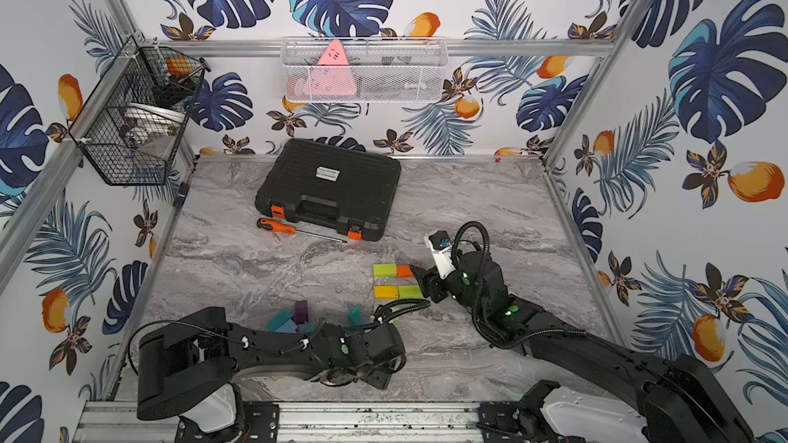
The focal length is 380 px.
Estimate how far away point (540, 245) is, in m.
1.034
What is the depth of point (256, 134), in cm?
122.6
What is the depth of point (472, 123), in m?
1.178
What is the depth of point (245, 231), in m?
1.064
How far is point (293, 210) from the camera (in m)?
1.029
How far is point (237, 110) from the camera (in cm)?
114.5
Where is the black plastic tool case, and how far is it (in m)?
(350, 191), 1.043 m
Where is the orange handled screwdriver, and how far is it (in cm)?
(264, 224), 104.4 cm
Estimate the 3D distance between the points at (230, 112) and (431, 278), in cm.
78.3
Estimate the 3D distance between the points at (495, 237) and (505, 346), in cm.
48.3
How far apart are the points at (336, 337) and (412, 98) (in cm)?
60.3
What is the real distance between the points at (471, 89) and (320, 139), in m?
0.489
